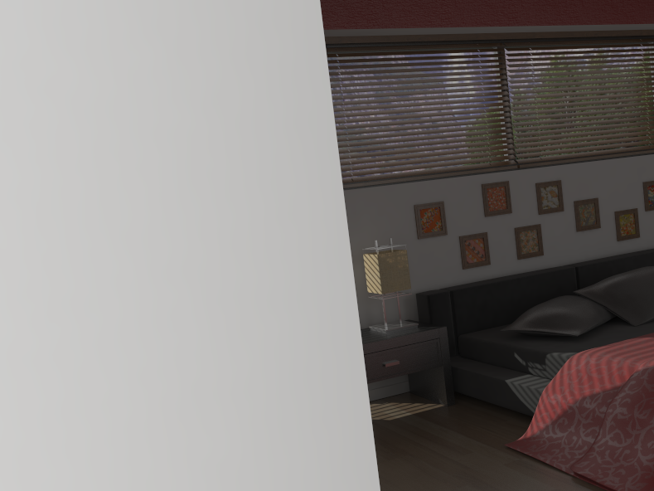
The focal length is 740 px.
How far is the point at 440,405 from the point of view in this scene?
153 inches

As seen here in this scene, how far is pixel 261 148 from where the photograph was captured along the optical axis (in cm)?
44

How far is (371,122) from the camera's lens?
4.54m

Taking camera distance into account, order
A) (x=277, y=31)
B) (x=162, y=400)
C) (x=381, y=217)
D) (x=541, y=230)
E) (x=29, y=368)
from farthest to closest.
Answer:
(x=541, y=230), (x=381, y=217), (x=277, y=31), (x=162, y=400), (x=29, y=368)

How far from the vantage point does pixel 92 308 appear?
405 mm

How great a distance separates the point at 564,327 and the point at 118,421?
3540 millimetres

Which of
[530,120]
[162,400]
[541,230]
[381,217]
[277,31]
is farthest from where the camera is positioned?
[530,120]

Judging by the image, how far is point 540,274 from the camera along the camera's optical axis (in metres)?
4.40

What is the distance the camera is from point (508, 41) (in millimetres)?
4906

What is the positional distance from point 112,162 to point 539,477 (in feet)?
8.86

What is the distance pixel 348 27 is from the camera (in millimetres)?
4217

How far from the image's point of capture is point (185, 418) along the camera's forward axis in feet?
1.39

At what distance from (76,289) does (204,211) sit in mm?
83

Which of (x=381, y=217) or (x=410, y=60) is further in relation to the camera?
(x=410, y=60)

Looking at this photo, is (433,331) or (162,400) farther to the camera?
(433,331)

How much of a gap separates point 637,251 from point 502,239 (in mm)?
1009

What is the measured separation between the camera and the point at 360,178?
14.6 ft

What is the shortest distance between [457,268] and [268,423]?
13.2ft

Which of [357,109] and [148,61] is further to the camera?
[357,109]

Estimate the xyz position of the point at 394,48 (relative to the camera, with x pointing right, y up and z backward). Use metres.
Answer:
(0.41, 1.20, -4.52)

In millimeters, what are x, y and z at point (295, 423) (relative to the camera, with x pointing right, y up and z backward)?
(-19, -110, -451)

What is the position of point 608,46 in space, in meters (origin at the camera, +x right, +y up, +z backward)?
(2.00, 1.41, -5.22)

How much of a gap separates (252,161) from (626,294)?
3.87 m
